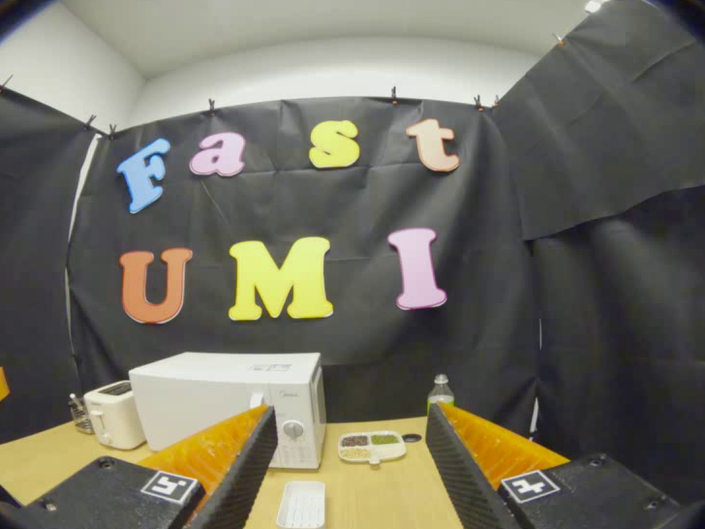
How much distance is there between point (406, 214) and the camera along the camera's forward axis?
1.062 m

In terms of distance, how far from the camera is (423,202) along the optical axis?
107.0 centimetres

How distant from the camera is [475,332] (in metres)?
0.964

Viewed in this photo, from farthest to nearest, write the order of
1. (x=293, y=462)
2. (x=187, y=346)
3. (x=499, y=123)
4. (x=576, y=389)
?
1. (x=499, y=123)
2. (x=187, y=346)
3. (x=576, y=389)
4. (x=293, y=462)

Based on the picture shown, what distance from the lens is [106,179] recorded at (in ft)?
3.154

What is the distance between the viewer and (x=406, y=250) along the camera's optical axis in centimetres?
102.3

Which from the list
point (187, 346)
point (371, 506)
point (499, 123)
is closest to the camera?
point (371, 506)

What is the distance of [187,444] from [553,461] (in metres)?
0.137

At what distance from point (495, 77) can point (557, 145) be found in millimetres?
1379

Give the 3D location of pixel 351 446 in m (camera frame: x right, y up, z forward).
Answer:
(0.000, -0.492, 0.627)

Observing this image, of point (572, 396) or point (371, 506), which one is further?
point (572, 396)

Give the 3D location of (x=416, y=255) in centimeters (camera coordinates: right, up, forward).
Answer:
(21.4, 3.6, 101.8)

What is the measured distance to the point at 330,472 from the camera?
506 mm

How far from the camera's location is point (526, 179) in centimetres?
94.7

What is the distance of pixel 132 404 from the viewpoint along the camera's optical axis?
520mm

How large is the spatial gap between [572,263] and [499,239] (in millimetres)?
299

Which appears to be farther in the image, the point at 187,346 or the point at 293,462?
the point at 187,346

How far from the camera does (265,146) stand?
3.627 feet

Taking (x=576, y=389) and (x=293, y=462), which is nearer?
(x=293, y=462)

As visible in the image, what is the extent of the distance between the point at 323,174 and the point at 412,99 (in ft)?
1.968

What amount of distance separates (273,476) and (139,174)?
1.293 meters

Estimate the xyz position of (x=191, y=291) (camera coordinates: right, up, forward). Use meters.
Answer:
(-0.554, -0.096, 0.961)

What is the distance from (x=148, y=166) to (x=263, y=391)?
1.132 m
